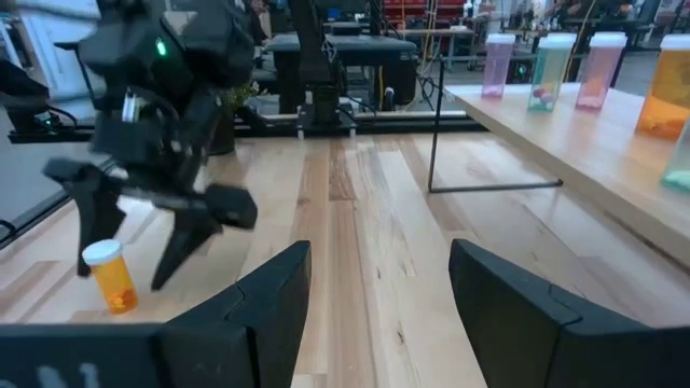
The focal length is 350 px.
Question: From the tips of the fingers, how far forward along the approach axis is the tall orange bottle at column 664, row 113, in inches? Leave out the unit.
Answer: 6.3

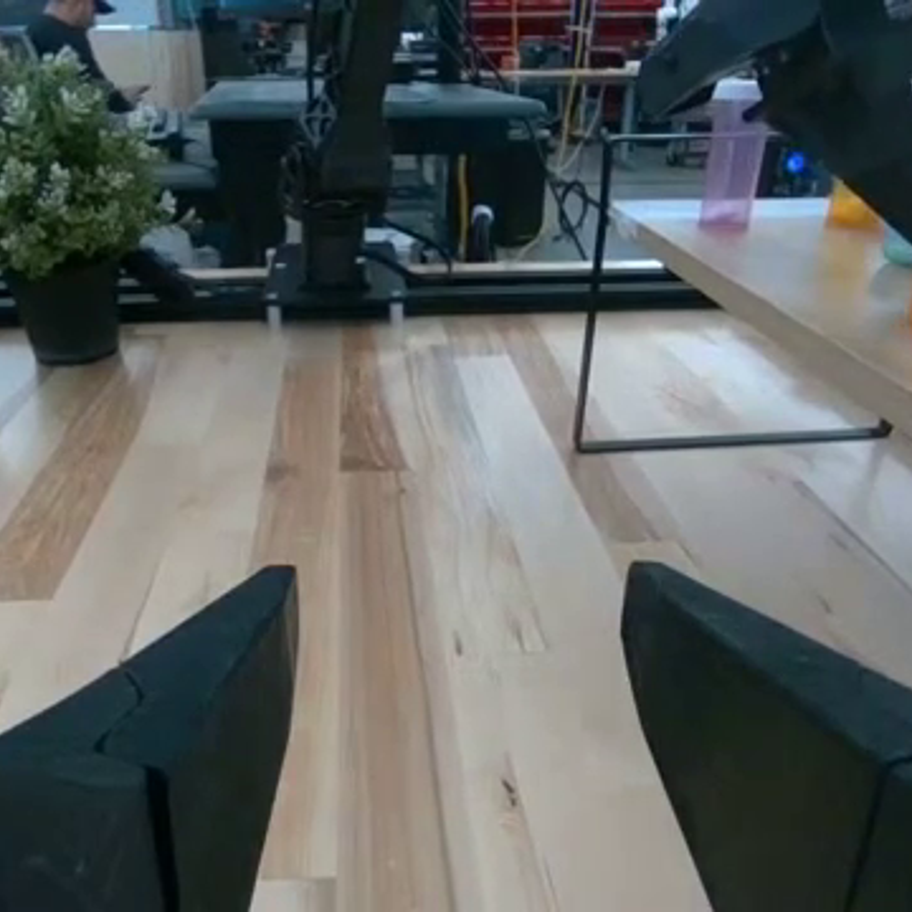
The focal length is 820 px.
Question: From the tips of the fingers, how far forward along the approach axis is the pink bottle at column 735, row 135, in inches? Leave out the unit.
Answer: 11.7

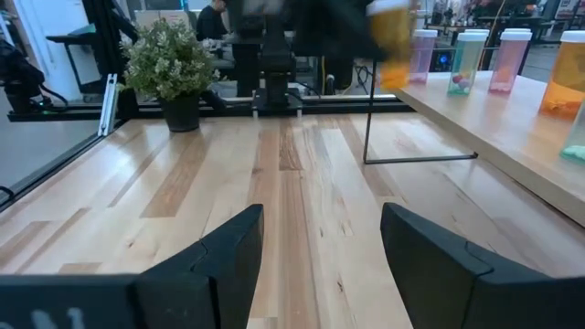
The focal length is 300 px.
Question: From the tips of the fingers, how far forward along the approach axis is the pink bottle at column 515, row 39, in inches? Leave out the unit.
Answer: 9.7

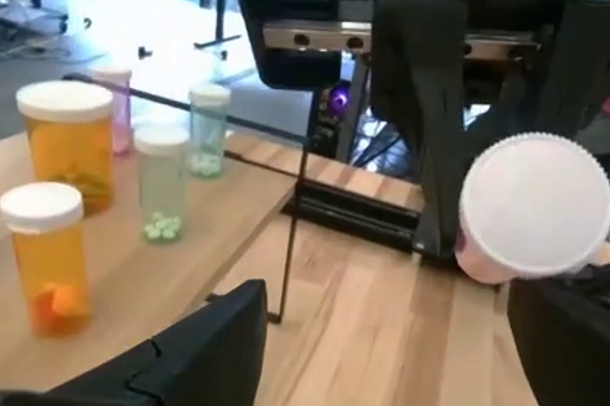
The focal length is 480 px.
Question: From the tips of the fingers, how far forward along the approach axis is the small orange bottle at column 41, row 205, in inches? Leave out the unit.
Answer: 2.6

